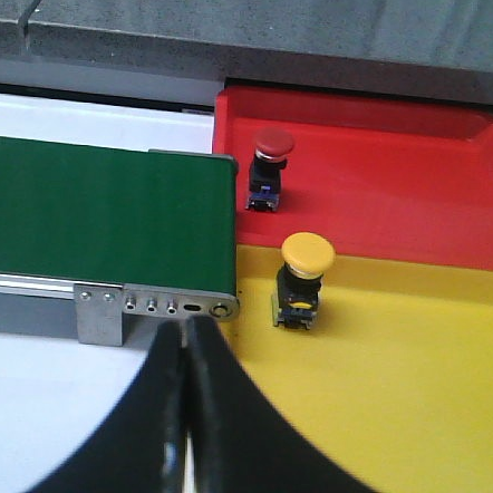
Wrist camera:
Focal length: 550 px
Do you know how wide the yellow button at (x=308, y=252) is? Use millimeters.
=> roughly 36 mm
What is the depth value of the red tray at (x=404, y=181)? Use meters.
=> roughly 0.578 m
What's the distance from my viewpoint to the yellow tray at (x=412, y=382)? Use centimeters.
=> roughly 40.4 cm
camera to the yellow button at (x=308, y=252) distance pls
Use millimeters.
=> roughly 392 mm
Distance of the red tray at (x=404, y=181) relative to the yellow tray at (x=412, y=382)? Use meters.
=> roughly 0.243 m
